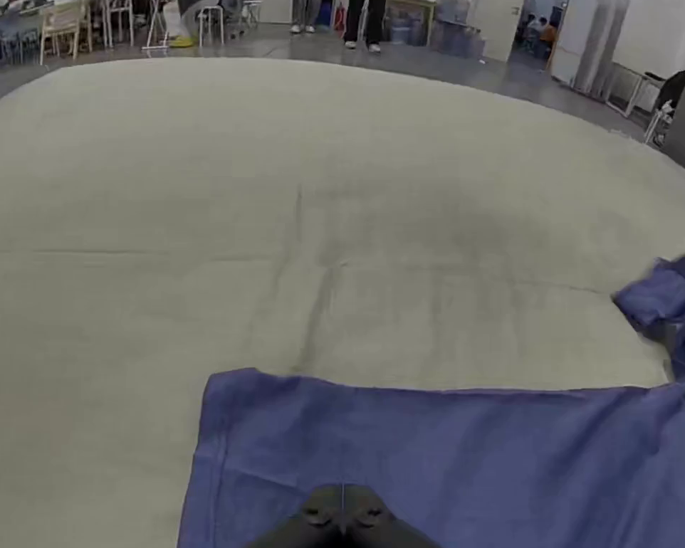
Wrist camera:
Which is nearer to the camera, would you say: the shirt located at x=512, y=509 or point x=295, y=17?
The shirt located at x=512, y=509
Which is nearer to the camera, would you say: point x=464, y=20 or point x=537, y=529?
Point x=537, y=529
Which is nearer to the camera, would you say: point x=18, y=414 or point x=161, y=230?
Point x=18, y=414
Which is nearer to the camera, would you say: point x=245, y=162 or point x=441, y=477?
Point x=441, y=477
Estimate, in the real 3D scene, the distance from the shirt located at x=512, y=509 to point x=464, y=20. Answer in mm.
6900 mm
